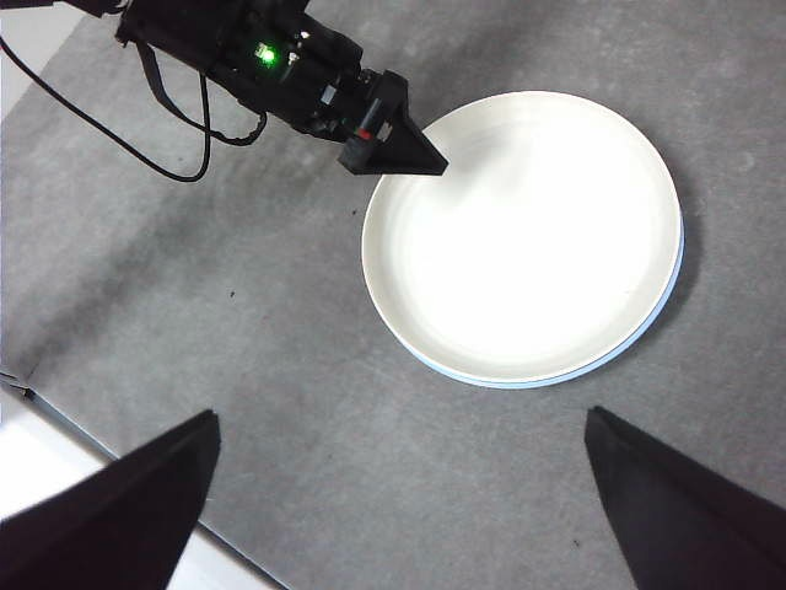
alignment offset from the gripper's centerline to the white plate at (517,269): 7.8 cm right / 4.9 cm down
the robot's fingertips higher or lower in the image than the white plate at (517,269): lower
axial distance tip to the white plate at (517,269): 25.3 cm
